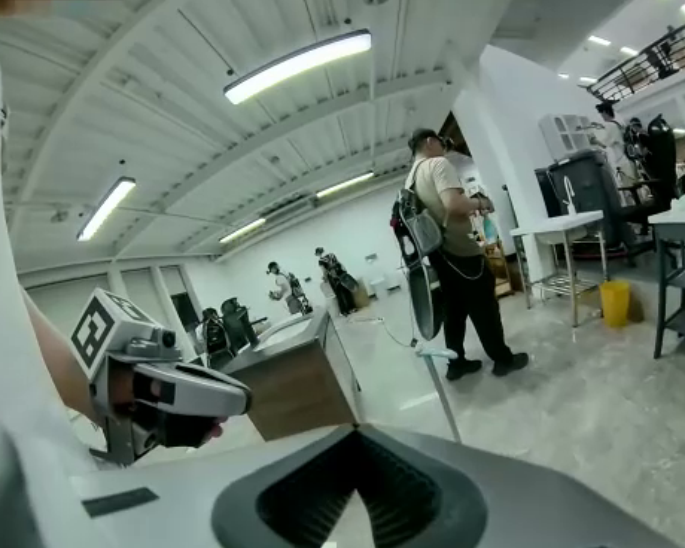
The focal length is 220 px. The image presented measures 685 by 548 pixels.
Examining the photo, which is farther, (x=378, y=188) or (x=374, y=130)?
(x=378, y=188)

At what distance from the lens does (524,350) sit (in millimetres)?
1233

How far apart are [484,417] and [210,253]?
222.34 inches

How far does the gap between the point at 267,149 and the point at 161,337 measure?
3.467 m

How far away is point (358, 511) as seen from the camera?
0.636 m

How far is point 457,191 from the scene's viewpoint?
1.029 m

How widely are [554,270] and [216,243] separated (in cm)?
595.8

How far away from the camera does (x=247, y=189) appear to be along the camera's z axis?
387.8 centimetres

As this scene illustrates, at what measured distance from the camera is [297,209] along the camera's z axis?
4834 millimetres

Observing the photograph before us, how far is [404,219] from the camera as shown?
1202 mm

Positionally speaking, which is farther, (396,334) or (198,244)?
(198,244)

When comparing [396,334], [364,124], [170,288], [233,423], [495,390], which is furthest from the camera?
[170,288]

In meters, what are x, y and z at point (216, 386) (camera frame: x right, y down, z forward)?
(-0.112, 0.094, 0.169)

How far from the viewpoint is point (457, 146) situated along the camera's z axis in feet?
13.055

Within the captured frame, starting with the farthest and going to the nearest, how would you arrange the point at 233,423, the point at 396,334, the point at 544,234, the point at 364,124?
1. the point at 364,124
2. the point at 396,334
3. the point at 233,423
4. the point at 544,234

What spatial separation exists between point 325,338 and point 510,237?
9.589ft

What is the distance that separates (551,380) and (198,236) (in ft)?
19.013

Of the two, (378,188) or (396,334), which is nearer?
(396,334)

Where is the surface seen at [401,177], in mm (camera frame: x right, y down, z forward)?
(1237, -2111, 4721)

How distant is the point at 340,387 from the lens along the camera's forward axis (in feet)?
2.884

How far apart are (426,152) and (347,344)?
2347 millimetres

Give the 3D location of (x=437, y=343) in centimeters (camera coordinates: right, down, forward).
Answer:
(88.3, 63.0, 191.8)

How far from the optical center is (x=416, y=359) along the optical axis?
179.0 centimetres
